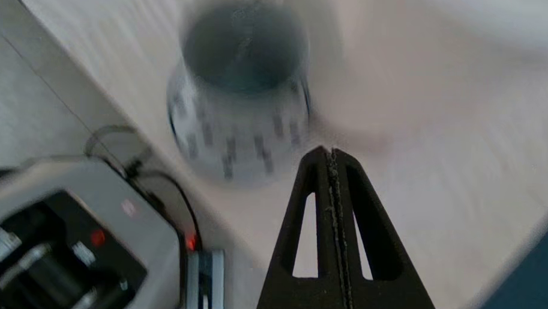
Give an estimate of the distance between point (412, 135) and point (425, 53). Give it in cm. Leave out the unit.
9.0
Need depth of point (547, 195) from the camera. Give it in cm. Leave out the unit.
40.0
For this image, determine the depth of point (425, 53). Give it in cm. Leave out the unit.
40.8
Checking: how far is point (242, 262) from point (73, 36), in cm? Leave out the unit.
83.5
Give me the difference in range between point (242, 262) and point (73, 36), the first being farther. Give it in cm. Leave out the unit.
72.2
